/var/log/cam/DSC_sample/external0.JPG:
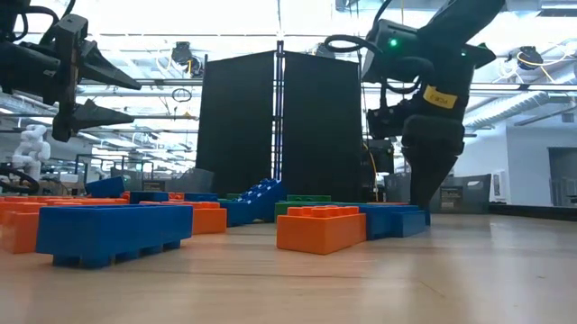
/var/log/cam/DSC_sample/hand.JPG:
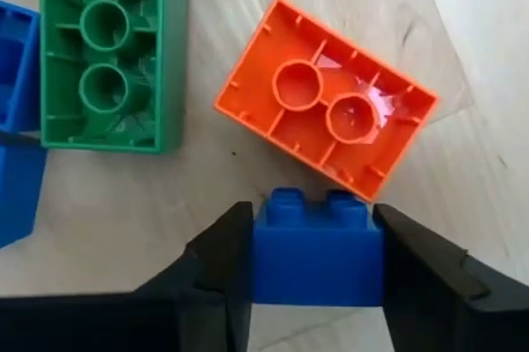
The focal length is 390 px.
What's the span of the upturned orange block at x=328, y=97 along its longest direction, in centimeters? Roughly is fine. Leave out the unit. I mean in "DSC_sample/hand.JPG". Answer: 5
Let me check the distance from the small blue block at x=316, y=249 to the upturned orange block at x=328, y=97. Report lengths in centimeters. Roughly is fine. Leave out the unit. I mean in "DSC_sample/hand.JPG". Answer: 4
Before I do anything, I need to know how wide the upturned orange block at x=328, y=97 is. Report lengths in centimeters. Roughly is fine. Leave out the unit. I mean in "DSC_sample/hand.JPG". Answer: 3
